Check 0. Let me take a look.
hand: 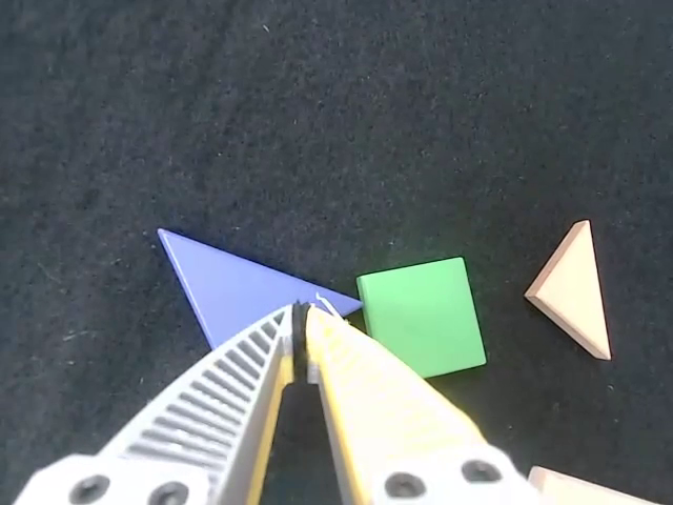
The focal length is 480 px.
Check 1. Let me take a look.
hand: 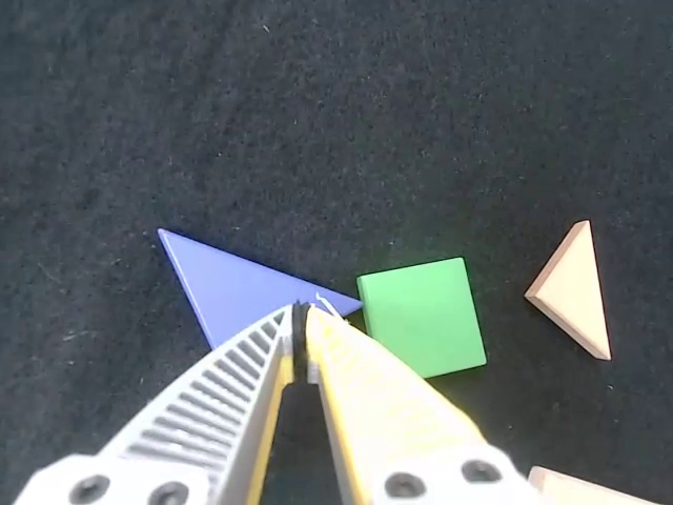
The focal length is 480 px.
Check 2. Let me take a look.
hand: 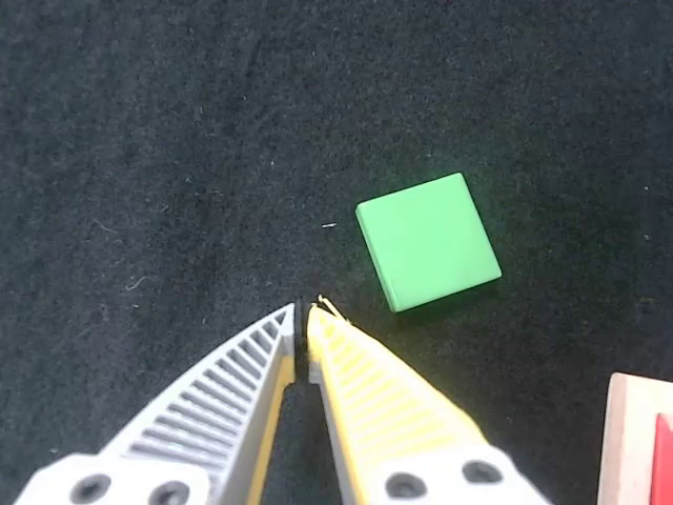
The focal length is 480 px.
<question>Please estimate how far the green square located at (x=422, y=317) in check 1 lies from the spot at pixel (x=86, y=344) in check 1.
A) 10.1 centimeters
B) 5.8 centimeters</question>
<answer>A</answer>
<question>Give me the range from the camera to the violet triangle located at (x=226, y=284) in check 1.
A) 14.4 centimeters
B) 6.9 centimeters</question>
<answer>A</answer>
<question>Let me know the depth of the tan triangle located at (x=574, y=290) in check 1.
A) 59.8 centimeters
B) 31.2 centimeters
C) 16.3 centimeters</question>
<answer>C</answer>
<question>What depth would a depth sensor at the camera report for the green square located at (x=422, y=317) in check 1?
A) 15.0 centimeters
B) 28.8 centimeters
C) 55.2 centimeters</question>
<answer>A</answer>
